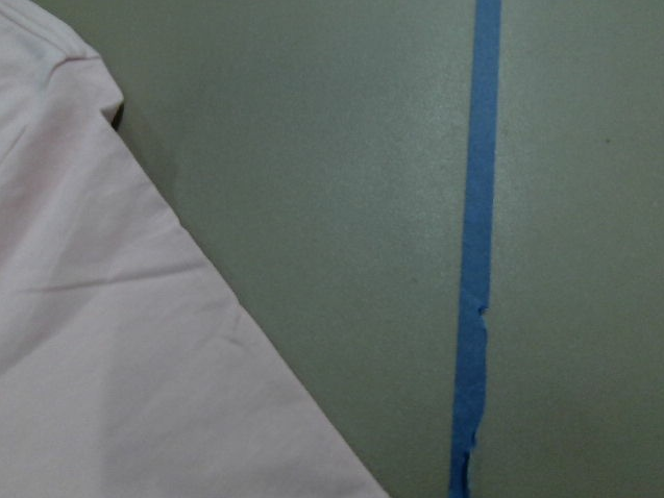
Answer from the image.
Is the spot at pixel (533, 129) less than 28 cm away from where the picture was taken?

Yes.

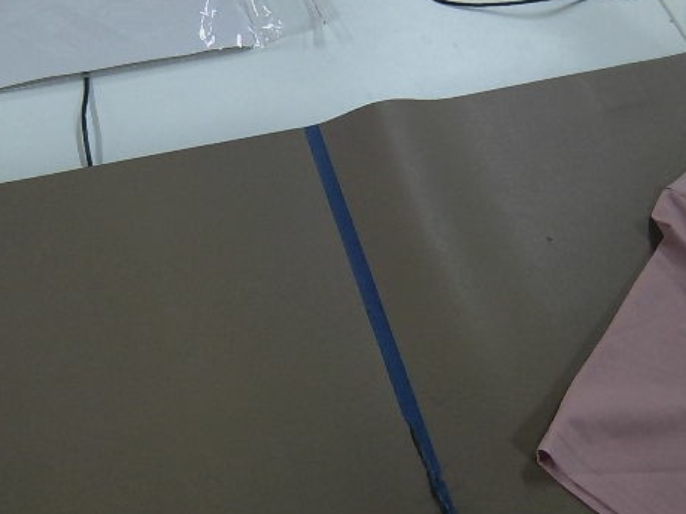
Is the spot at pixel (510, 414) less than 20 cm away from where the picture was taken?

No.

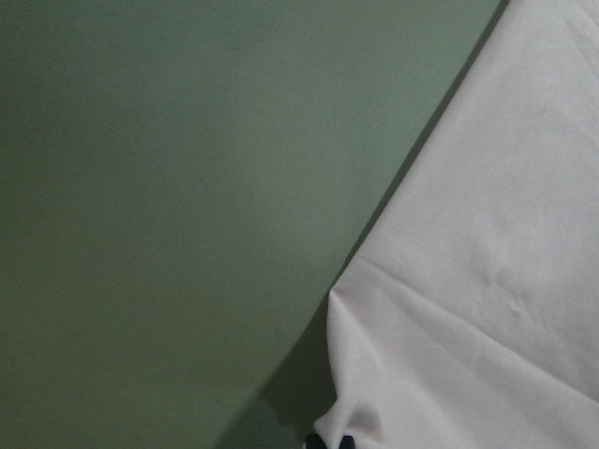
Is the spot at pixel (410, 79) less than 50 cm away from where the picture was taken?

Yes.

